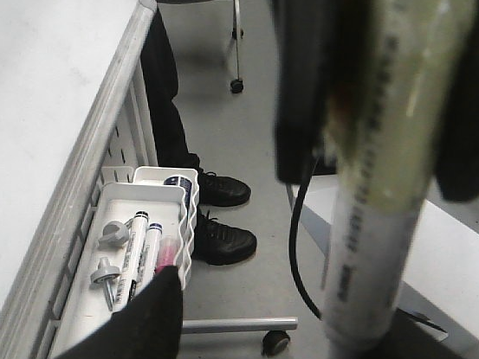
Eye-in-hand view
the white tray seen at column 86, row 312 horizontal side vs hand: left
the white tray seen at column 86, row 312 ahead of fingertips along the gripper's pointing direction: 203mm
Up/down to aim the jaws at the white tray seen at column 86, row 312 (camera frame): down
